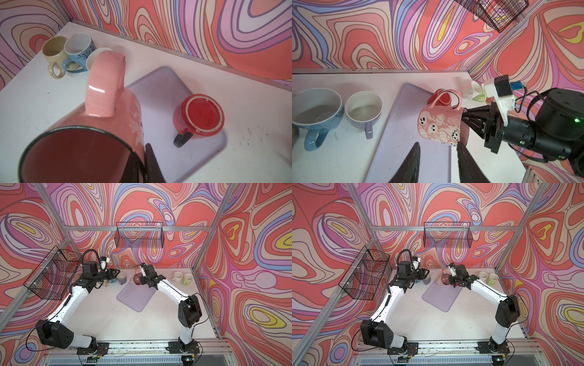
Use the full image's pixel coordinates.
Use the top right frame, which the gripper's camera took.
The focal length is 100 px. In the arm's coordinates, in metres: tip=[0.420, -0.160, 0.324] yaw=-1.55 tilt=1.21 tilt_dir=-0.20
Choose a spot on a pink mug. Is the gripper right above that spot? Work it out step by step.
Pink mug: pixel (437, 125)
Where the gripper would land: (386, 170)
Offset right in the image ≈ 0.059 m
Offset up in the image ≈ 0.070 m
Image right, in the arm's axes = (cos(yaw), sin(yaw)) = (cos(-1.55), sin(-1.55)) = (0.021, -1.000)
Image up, in the arm's axes = (-sin(yaw), cos(yaw)) = (1.000, 0.021)
Move = offset right × image right + offset up × image up = 0.059 × (0.021, -1.000) + 0.070 × (1.000, 0.021) = (0.071, -0.058) m
Goal = tip + move = (0.420, -0.160) + (0.071, -0.058) = (0.491, -0.218) m
Distance to move = √(0.071² + (-0.058)²) = 0.092 m
Lined up (within 0.02 m)? 0.092 ≥ 0.02, so no
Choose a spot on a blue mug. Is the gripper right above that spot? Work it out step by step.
Blue mug: pixel (317, 107)
Where the gripper would land: (386, 170)
Offset right in the image ≈ -0.209 m
Offset up in the image ≈ 0.117 m
Image right, in the arm's axes = (cos(yaw), sin(yaw)) = (cos(-1.55), sin(-1.55)) = (0.021, -1.000)
Image up, in the arm's axes = (-sin(yaw), cos(yaw)) = (1.000, 0.021)
Move = offset right × image right + offset up × image up = -0.209 × (0.021, -1.000) + 0.117 × (1.000, 0.021) = (0.113, 0.211) m
Goal = tip + move = (0.420, -0.160) + (0.113, 0.211) = (0.533, 0.051) m
Distance to move = √(0.113² + 0.211²) = 0.239 m
Lined up (within 0.02 m)? 0.239 ≥ 0.02, so no
